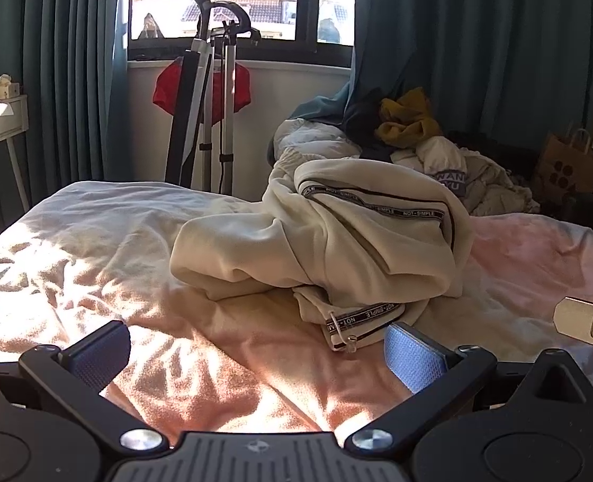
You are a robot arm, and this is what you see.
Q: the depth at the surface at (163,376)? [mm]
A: 311 mm
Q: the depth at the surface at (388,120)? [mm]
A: 1276 mm
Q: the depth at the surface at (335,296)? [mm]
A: 421 mm
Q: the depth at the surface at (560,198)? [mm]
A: 1422 mm
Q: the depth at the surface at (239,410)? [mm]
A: 305 mm
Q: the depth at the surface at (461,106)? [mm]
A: 1524 mm
